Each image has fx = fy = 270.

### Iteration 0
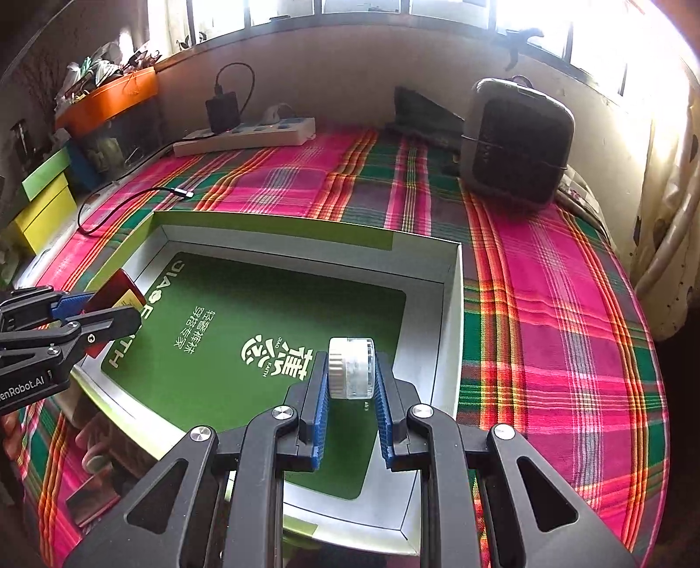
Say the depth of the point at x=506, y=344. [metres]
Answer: 0.141
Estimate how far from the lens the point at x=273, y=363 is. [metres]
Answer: 0.135
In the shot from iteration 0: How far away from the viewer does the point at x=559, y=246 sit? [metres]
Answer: 0.207
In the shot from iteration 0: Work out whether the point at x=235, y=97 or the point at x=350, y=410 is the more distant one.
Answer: point at x=235, y=97

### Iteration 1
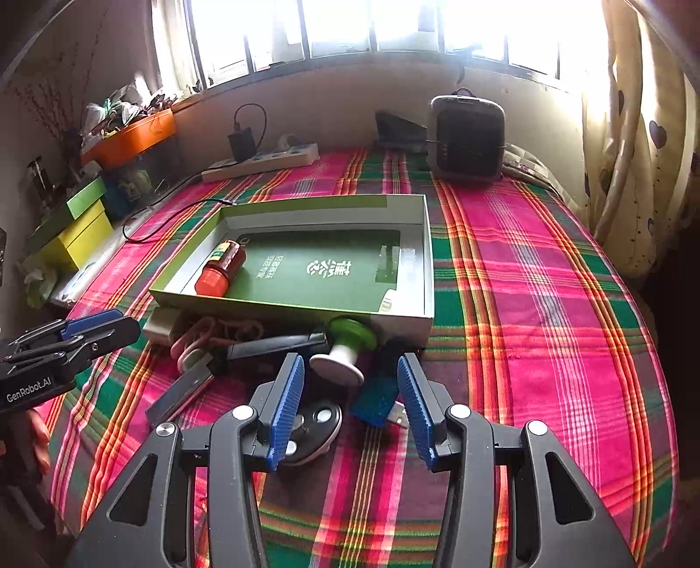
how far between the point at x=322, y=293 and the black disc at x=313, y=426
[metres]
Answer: 0.115
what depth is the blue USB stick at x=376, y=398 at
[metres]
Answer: 0.142
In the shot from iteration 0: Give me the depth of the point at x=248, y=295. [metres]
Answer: 0.164
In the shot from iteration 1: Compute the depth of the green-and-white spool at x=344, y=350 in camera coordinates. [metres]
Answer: 0.155
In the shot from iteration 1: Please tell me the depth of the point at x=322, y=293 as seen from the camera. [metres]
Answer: 0.219
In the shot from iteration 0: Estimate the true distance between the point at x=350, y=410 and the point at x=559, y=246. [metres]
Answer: 0.251
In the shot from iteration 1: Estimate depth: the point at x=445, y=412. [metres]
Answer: 0.076
